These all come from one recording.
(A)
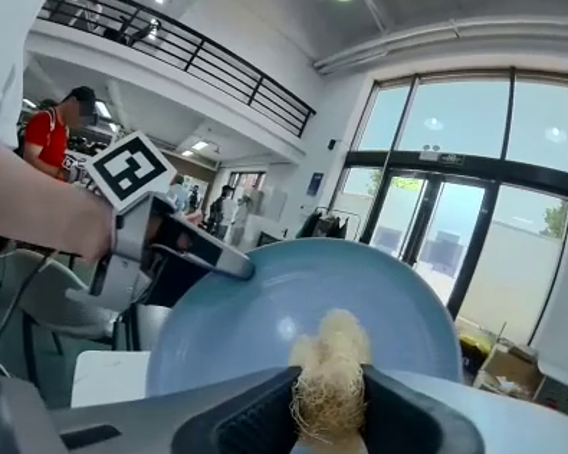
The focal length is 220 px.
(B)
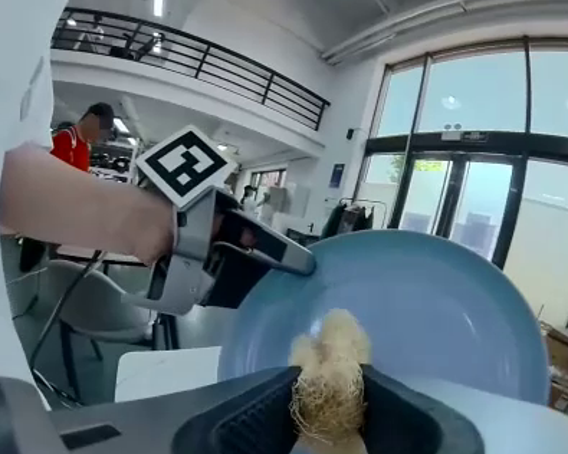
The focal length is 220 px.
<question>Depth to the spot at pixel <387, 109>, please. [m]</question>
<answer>3.58 m</answer>
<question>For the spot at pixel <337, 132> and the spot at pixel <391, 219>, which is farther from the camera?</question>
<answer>the spot at pixel <337, 132></answer>
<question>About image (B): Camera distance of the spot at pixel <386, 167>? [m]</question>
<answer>3.39 m</answer>
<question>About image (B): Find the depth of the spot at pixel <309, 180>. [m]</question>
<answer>4.74 m</answer>
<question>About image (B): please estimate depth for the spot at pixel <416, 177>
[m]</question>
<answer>2.87 m</answer>
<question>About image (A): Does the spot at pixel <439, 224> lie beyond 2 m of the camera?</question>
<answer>yes</answer>
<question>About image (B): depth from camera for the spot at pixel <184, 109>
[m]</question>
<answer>3.86 m</answer>
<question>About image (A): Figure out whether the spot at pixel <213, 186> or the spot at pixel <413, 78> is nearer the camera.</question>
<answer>the spot at pixel <413, 78></answer>
